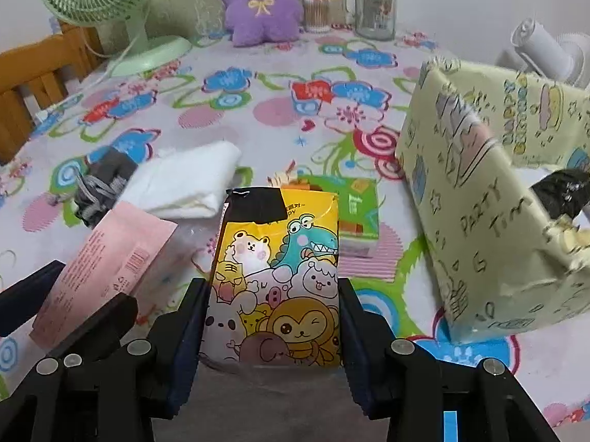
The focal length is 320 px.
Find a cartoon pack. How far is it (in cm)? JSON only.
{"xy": [278, 276], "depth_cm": 10.9}
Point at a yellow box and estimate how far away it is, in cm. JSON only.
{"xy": [524, 210], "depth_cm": 8.7}
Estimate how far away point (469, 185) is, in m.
0.126
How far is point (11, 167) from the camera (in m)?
0.328
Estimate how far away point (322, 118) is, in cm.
31.3
